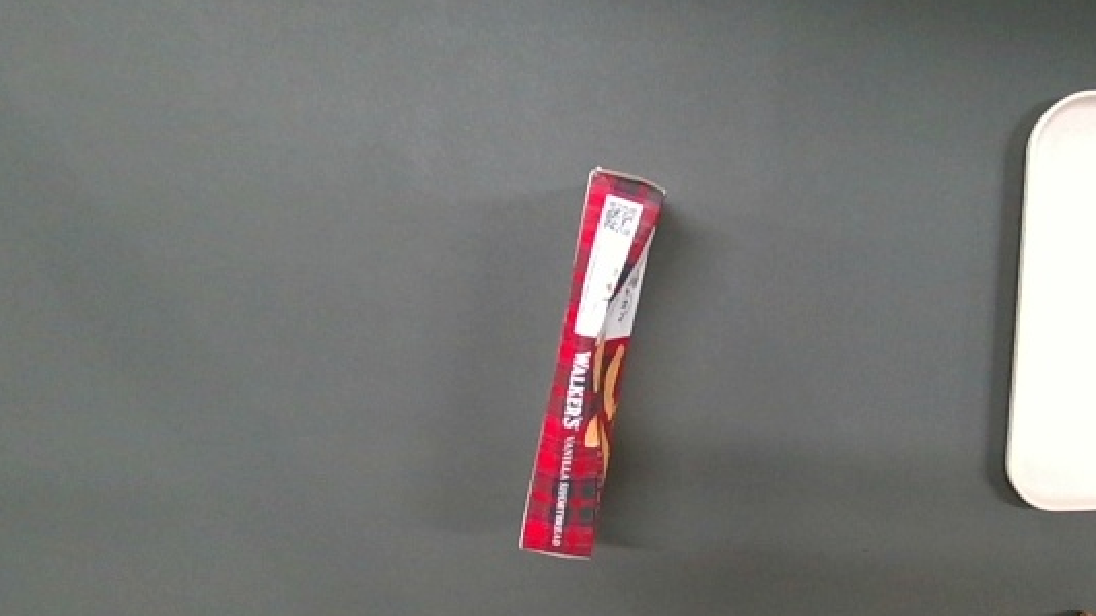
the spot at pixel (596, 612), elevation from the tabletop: 0 cm
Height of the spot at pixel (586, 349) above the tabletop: 9 cm
